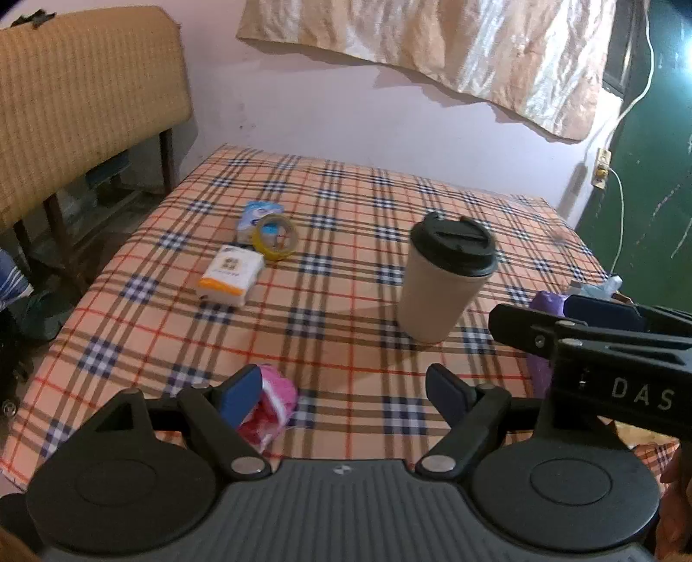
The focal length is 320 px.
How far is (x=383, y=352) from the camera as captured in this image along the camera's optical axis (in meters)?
0.32

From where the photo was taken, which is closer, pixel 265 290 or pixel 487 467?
pixel 487 467

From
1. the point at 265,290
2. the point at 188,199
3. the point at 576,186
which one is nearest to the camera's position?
the point at 265,290

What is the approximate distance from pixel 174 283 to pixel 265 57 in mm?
906

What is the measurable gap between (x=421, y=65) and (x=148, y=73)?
0.79 meters

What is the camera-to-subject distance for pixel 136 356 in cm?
25.3

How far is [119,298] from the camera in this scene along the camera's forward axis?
0.29 metres

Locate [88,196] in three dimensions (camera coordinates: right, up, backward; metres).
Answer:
(-1.159, 0.452, -1.061)

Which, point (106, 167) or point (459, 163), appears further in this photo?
point (459, 163)

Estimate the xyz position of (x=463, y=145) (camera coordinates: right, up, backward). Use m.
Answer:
(0.403, 0.524, -0.974)

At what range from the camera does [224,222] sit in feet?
1.41

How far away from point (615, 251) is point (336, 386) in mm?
1146

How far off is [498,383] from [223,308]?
0.970 ft

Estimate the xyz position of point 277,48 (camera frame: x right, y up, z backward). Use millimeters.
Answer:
(-221, 797, -791)

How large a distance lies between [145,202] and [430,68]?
1.17 meters

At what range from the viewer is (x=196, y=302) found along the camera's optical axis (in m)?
0.32

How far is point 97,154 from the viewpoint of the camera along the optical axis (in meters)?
0.54

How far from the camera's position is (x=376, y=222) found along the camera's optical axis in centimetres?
48.7

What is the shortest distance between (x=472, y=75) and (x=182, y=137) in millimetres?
1045

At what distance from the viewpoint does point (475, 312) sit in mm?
374

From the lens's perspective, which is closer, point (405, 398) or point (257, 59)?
point (405, 398)

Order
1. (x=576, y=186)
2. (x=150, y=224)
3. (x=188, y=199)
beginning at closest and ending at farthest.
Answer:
1. (x=150, y=224)
2. (x=188, y=199)
3. (x=576, y=186)

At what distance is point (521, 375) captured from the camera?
0.31m
